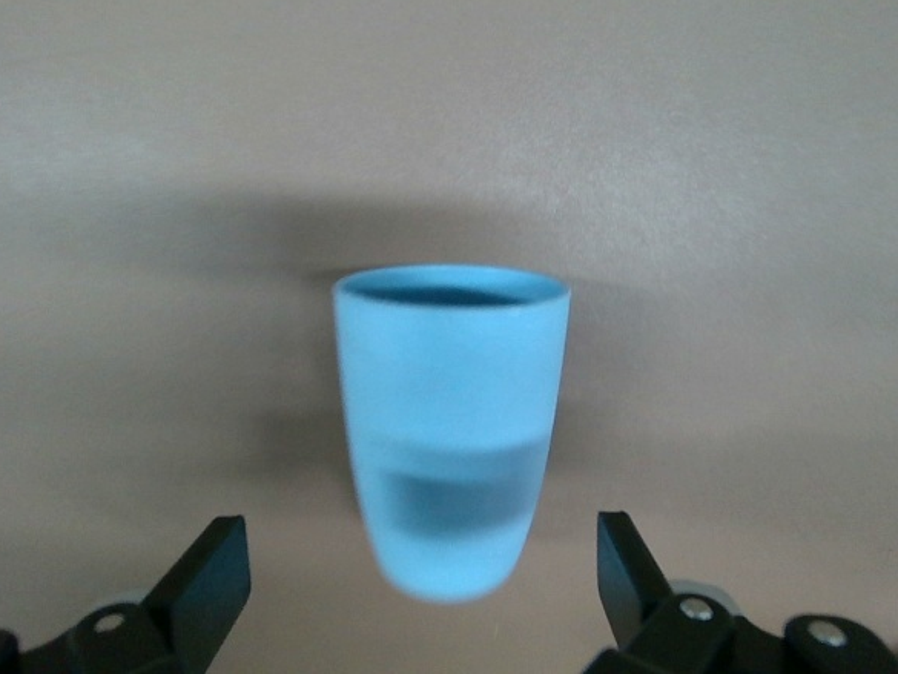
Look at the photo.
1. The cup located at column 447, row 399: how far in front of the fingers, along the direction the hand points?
~1 cm
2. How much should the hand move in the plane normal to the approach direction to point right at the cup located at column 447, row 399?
right by 1 cm and up by 3 cm
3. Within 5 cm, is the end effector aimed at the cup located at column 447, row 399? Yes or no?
yes
